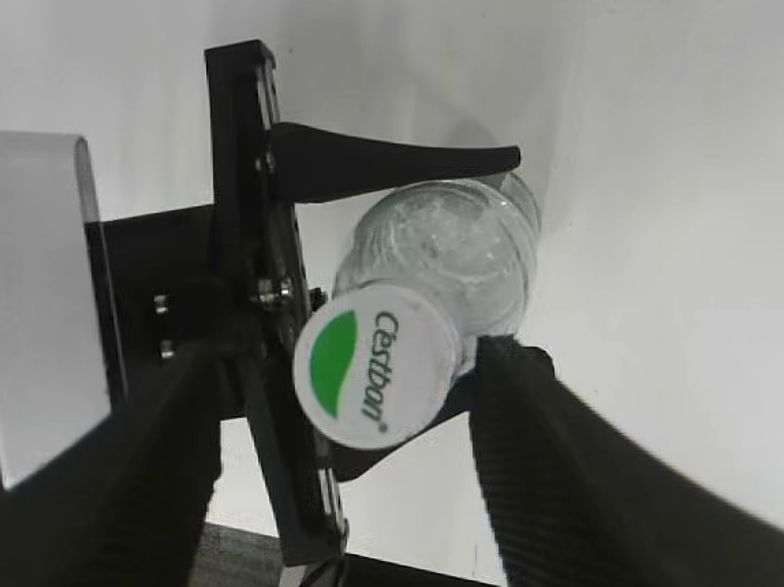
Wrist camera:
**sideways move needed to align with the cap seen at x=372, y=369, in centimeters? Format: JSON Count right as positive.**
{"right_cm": 0.5}

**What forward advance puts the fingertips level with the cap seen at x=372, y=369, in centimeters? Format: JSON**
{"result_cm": 1.4}

